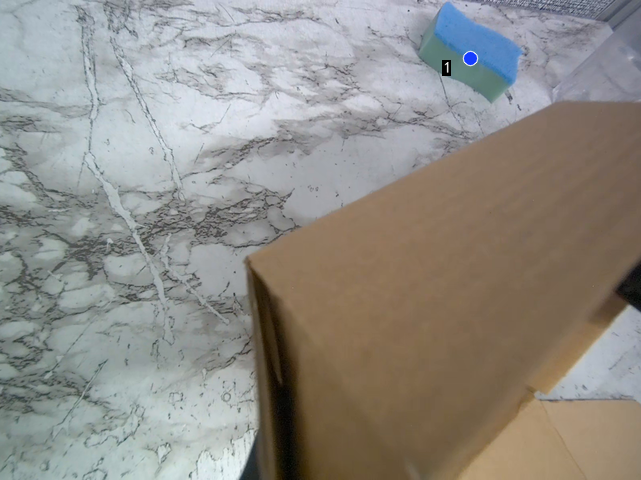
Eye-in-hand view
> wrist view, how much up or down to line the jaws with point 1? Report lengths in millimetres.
Move 130 mm up.
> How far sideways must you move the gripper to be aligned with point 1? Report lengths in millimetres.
That's 211 mm right.
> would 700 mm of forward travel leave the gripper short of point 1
no
